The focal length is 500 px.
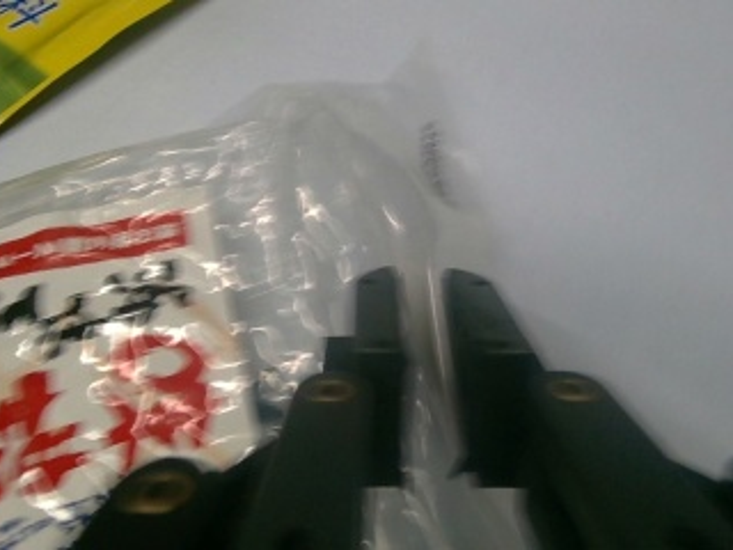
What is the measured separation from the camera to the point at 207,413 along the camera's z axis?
100mm

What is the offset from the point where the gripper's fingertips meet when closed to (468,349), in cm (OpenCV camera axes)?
(0.5, 0.3, -3.5)

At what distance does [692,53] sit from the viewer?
0.500 ft

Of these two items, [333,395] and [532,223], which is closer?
[333,395]

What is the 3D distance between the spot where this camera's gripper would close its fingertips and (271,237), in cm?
4.6

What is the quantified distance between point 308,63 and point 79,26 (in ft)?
0.30

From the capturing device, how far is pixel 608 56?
0.517 ft

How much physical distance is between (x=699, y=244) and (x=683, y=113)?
0.147 ft

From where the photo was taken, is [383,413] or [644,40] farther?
[644,40]

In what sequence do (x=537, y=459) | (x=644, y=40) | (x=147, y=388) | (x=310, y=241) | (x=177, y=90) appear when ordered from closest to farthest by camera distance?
1. (x=537, y=459)
2. (x=147, y=388)
3. (x=310, y=241)
4. (x=644, y=40)
5. (x=177, y=90)

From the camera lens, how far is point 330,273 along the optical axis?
4.77 inches

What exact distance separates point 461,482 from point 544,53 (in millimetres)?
139

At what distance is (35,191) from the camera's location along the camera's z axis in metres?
0.17

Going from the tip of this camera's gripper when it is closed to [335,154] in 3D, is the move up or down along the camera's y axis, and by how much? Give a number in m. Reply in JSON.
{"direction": "up", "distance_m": 0.044}

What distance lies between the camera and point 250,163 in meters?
0.15

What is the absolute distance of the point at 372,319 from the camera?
8.5 centimetres

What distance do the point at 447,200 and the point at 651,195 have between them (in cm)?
5.4

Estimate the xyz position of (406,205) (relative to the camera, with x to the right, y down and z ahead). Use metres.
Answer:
(0.011, -0.018, 0.131)

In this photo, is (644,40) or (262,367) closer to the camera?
(262,367)

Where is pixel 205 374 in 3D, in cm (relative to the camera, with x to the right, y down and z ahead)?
(-3.4, 2.1, 10.6)

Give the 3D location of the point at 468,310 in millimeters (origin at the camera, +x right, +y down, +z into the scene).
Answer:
(18, 6, 86)

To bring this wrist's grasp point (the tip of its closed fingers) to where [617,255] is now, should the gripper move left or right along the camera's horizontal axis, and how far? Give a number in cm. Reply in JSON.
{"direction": "right", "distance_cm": 5.3}

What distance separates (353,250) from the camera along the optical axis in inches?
4.91

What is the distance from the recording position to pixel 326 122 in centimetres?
16.0

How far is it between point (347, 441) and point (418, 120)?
0.396ft

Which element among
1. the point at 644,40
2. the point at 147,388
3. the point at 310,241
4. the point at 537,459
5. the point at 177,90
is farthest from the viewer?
the point at 177,90

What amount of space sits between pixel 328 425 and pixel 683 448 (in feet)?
0.28
